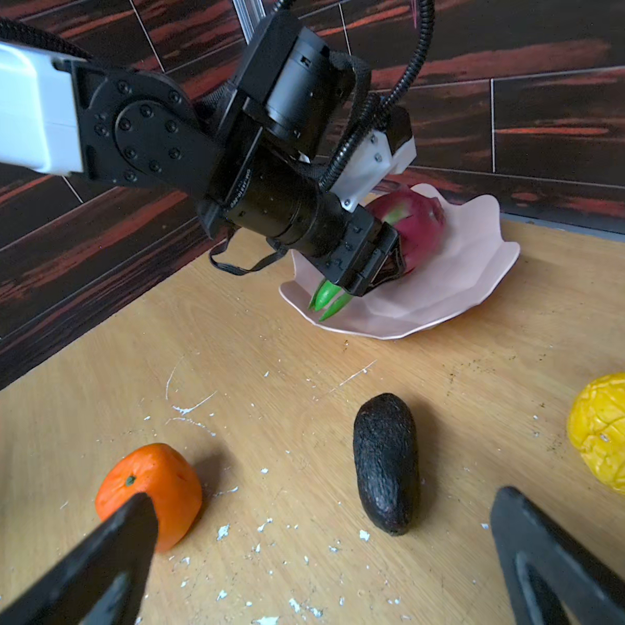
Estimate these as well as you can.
Input: Compute the lateral displacement of the dragon fruit from the center of the fingertips. Report lengths in centimeters. A rough figure will do. Answer in a sentence.
Output: My estimate is 10 cm to the right.
Input: Relative to the gripper, how far over to the left or right is the round orange, in centimeters? A rough figure will do. Tell me briefly.
Output: Something like 12 cm to the left.
Input: Could you work out how far sideways the hand needs to shift to line up with the dark avocado, in centimeters? A rough figure will do. Tell me briefly.
Output: 5 cm to the right, approximately.
Input: How much more forward travel do the fingers need to be level with the dragon fruit, in centimeters? A rough figure will do. Tell me briefly.
Output: 31 cm more.
